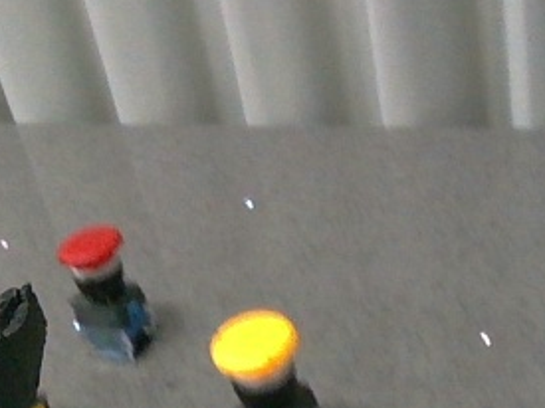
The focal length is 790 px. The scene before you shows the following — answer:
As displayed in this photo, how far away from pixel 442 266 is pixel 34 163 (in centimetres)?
43.9

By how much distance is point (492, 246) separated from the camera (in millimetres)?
513

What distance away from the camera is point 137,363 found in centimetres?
47.7

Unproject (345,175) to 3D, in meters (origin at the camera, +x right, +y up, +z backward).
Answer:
(0.058, 0.024, -0.631)

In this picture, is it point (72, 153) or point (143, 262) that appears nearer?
point (143, 262)

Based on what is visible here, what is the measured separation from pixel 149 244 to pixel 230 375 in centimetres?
26.5

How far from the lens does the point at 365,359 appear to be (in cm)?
44.4

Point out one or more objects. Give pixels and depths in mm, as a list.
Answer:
- yellow button (268,395): 350 mm

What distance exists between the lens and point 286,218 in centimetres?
59.2

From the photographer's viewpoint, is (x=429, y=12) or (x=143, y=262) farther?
(x=429, y=12)

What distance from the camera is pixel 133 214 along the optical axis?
64.1 centimetres

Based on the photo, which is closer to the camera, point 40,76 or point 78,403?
point 78,403

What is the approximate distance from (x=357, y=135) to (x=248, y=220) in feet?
0.473

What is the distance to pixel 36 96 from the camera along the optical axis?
831 mm

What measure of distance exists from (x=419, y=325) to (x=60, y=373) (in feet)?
0.704

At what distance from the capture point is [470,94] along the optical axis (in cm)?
70.7

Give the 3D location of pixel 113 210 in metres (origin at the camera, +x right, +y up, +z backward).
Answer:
(-0.130, -0.005, -0.654)

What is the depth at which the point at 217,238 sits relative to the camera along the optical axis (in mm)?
586
